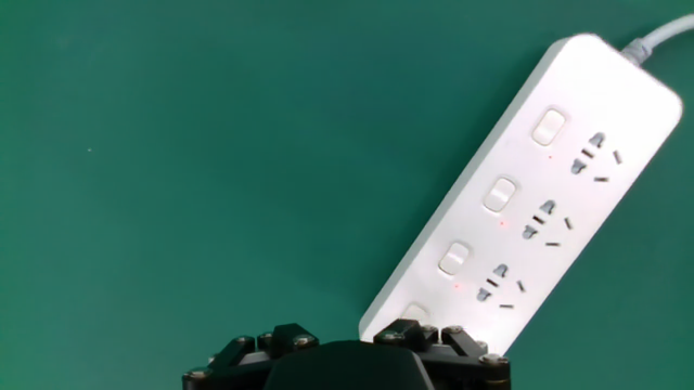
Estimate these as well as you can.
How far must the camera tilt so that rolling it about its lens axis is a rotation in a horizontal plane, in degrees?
10 degrees
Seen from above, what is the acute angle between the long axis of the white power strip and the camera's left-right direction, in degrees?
57 degrees
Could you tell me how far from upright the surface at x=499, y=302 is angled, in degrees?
88 degrees
